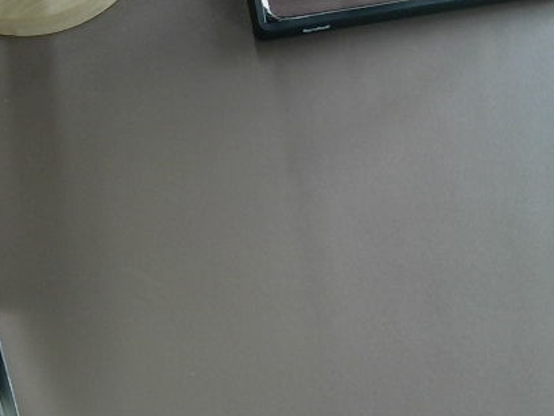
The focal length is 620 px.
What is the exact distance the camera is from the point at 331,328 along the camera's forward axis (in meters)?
0.35

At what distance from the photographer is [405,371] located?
35.2cm

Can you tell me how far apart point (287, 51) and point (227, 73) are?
0.04 metres

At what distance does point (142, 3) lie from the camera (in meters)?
0.35

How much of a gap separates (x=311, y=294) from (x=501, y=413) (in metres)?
0.13

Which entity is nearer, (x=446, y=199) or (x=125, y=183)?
(x=125, y=183)

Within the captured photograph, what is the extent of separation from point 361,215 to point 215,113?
0.10 meters

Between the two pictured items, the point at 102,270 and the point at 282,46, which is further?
the point at 282,46

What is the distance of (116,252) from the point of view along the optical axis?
0.33m

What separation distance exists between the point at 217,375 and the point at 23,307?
0.11m

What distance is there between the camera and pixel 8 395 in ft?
0.98

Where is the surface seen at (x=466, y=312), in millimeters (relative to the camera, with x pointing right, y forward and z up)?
(106, 361, -59)

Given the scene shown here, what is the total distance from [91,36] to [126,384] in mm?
193

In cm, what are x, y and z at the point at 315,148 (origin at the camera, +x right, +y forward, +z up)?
(2.2, 35.6, 3.4)

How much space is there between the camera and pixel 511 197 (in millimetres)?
371

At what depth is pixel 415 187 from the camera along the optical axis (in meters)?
0.36

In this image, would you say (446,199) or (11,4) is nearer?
(11,4)

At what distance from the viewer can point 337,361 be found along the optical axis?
346 millimetres

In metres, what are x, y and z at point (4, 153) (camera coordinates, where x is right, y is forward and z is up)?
(-0.148, 0.328, 0.030)

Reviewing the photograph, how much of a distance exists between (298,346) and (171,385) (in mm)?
73

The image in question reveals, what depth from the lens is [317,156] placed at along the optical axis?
0.35 m
